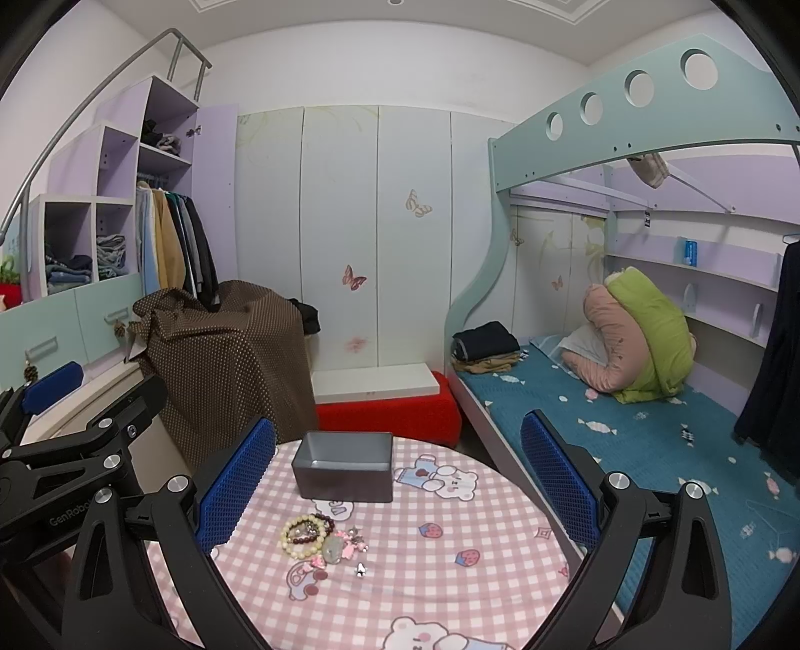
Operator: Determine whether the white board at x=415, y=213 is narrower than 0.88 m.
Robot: Yes.
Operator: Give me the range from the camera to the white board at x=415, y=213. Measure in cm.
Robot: Maybe 155.9 cm.
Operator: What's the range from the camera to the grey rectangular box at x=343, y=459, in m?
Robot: The grey rectangular box at x=343, y=459 sits about 0.499 m away.
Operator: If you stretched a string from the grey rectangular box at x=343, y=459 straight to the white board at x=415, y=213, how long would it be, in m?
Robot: About 1.375 m.
